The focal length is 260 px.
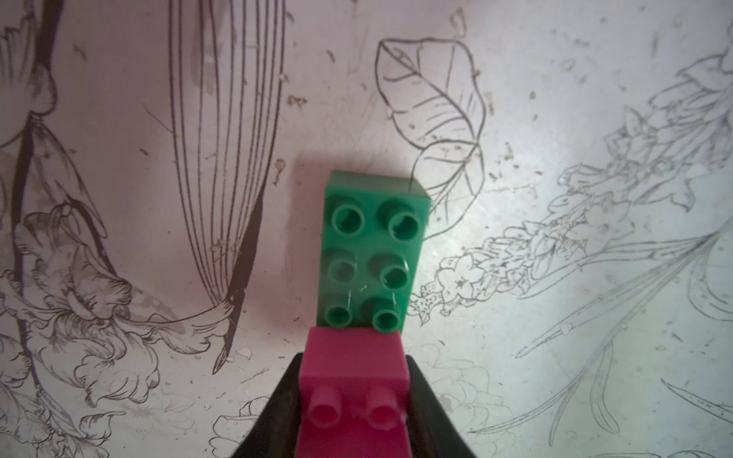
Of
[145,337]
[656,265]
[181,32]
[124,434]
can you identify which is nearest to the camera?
[181,32]

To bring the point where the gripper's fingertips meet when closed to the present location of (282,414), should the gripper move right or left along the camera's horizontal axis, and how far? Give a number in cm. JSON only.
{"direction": "left", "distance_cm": 1.9}

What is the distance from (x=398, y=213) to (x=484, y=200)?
0.132 ft

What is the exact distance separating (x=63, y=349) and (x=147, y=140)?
12.1cm

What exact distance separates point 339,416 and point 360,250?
44 millimetres

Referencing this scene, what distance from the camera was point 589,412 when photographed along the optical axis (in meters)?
0.13

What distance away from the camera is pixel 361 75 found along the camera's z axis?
3.16 inches

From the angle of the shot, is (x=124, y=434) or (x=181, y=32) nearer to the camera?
(x=181, y=32)

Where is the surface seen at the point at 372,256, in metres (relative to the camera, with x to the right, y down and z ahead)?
(0.006, 0.010, 0.083)

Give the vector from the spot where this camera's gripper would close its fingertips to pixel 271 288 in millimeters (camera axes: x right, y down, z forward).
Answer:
(-36, -25, 16)

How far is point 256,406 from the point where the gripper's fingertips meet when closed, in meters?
0.08

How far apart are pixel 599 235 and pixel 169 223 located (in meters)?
0.17

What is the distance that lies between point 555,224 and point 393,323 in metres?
0.07

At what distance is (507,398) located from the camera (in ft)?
0.43

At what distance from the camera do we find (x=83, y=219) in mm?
102

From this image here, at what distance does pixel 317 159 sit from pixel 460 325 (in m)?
0.09

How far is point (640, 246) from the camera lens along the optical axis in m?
0.10

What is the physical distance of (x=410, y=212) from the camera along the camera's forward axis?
0.244 ft

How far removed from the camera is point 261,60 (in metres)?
0.08

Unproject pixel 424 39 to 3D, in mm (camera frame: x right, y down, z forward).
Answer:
(21, -51, 76)

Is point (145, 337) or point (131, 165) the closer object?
point (131, 165)

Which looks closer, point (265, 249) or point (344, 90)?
point (344, 90)

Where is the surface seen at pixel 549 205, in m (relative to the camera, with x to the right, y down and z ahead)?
(0.071, -0.006, 0.094)

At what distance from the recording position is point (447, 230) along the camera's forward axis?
0.10 m

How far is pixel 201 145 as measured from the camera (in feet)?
0.29

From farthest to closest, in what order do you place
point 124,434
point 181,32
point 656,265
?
point 124,434 > point 656,265 > point 181,32

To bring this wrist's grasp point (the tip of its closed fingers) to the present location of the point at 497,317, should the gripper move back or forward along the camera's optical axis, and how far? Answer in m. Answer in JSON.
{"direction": "forward", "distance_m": 0.018}
